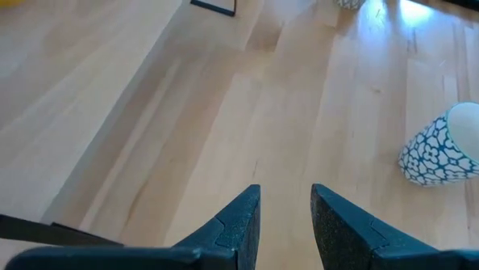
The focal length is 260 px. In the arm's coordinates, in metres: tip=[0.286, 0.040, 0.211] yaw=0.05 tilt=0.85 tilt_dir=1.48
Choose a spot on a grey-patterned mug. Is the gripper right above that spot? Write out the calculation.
Grey-patterned mug: at (473, 138)
Spot straight below the gripper: (240, 253)
Offset right in the image ~ 0.275 m
Offset up in the image ~ 0.125 m
Image right, in the arm's axes = (cos(yaw), sin(yaw)) = (cos(0.05), sin(0.05)) = (0.999, 0.050)
Image up, in the arm's axes = (-sin(yaw), cos(yaw)) = (-0.050, 0.999)
Move = offset right * image right + offset up * image up = 0.275 * (0.999, 0.050) + 0.125 * (-0.050, 0.999) = (0.268, 0.139) m
Goal = tip + move = (0.286, 0.040) + (0.268, 0.139) = (0.554, 0.179) m
Length of the move = sqrt(0.268**2 + 0.139**2) = 0.302 m
Lined up (within 0.02 m)? 0.302 >= 0.02, so no
